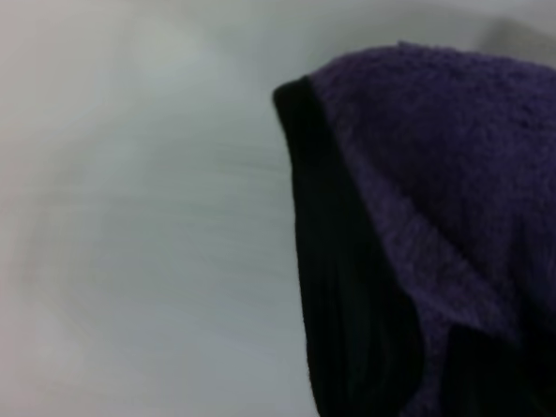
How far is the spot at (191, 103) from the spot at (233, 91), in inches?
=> ~0.5 inches
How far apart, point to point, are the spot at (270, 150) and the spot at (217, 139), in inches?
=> ~0.6 inches
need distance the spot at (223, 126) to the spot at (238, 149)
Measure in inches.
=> ~0.3 inches
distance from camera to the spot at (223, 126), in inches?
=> ~5.6 inches
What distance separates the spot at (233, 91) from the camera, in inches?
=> ~5.5 inches
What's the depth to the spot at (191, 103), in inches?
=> ~5.7 inches
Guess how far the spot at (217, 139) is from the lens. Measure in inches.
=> ~5.6 inches
